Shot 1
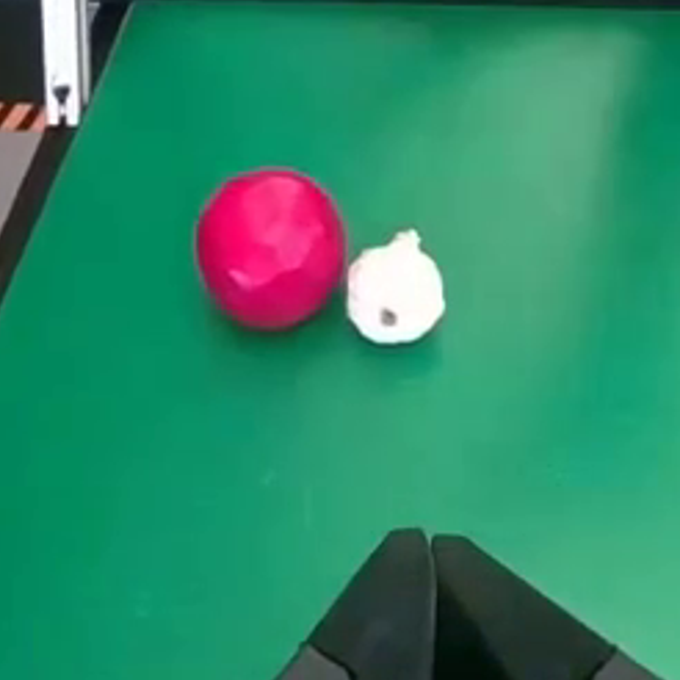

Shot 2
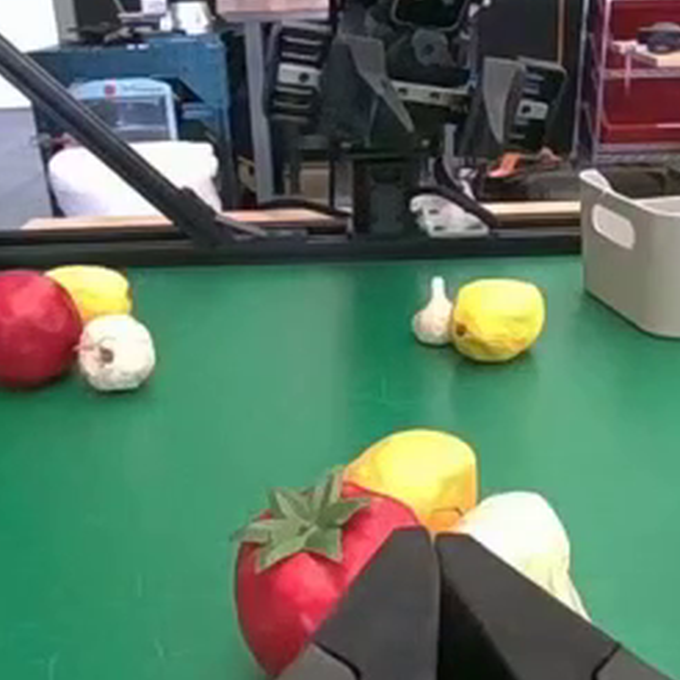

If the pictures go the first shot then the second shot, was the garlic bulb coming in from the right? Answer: yes
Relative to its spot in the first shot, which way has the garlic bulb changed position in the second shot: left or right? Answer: left
